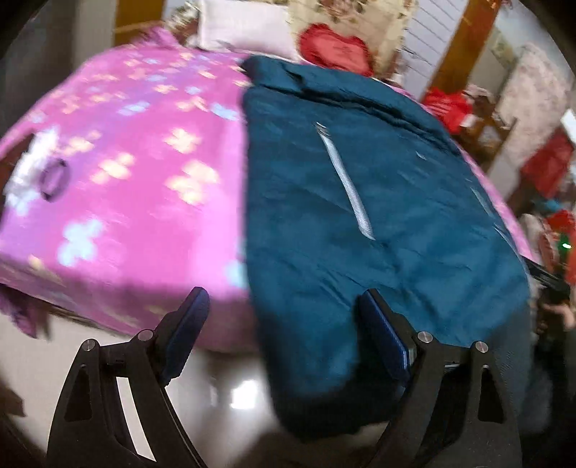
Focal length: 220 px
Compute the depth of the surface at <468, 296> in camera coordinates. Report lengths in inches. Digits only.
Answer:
5.5
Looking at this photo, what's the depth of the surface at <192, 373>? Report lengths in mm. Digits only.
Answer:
91
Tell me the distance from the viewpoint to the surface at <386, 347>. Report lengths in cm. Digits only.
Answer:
8.0
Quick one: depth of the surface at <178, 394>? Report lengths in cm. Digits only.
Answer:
8.1
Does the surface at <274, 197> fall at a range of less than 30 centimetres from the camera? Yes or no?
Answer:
yes
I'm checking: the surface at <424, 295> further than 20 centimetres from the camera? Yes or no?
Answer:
no
